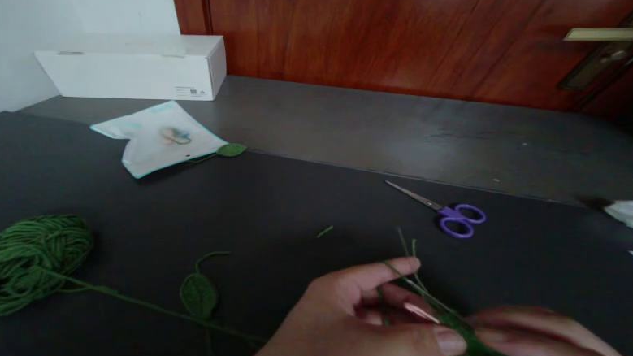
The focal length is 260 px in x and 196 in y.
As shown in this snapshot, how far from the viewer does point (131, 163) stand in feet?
1.05

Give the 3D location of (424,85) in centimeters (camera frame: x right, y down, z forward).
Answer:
(27.0, -31.5, 67.7)

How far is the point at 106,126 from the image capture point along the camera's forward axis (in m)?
0.33

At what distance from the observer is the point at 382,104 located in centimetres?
64.0

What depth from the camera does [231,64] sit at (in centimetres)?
67.4

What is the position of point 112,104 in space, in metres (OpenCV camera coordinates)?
(-0.440, -0.208, 0.465)

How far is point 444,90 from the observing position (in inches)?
27.19

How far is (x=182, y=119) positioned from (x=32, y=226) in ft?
0.94

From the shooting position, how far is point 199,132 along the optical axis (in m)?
0.41

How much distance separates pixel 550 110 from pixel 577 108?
4.7cm

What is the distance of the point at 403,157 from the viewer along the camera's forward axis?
1.478ft

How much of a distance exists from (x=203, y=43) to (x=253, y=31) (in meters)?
0.15

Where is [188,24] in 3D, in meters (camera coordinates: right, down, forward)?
(-0.327, -0.525, 0.552)

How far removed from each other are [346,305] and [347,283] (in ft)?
0.06

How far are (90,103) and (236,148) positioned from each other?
385 mm

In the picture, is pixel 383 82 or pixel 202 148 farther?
pixel 383 82

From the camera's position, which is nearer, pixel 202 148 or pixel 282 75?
pixel 202 148

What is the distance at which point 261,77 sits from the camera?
70.0 centimetres

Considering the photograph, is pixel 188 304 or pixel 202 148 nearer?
pixel 188 304

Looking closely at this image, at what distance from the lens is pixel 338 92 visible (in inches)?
26.43

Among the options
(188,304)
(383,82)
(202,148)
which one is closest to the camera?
(188,304)

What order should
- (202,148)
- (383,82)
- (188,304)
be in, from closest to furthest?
1. (188,304)
2. (202,148)
3. (383,82)

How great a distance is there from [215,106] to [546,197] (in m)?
0.60
